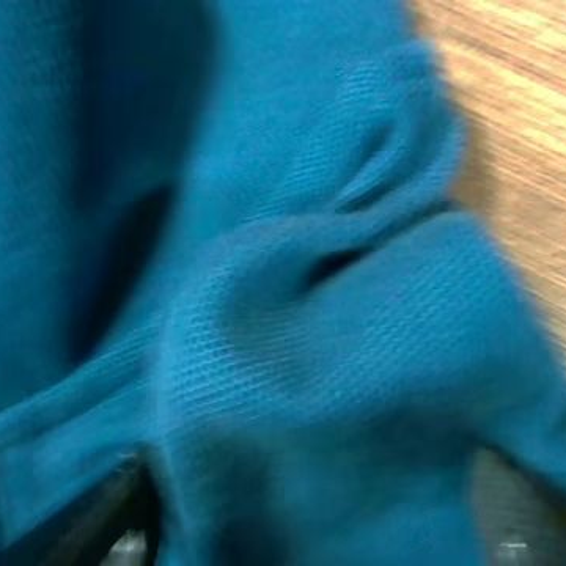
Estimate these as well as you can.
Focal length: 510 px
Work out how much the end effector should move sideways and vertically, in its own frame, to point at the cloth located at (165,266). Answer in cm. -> Aligning the claw with the cloth located at (165,266) in the gripper frame takes 3.3 centimeters to the left and 3.1 centimeters up.
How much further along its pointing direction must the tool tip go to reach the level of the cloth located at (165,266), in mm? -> Roughly 23 millimeters ahead of the tips.
